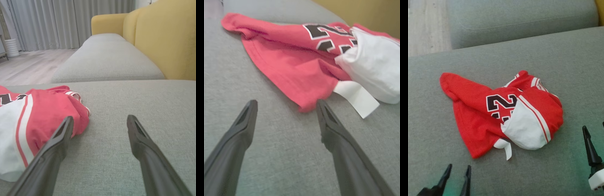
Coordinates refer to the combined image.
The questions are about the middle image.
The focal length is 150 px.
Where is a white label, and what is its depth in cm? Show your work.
Position in the image: (356, 98)
Opposite edges: (339, 81), (372, 111)
Apparent span = sqrt((372 - 339)^2 + (111 - 81)^2) = 45 px
Real span: about 5.2 cm
Distance from the camera = focal length * real span / apparent span = 150 * 5.2 / 45 = 17.3 cm
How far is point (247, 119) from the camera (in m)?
0.089
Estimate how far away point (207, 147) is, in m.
0.123
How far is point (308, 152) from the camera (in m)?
0.140
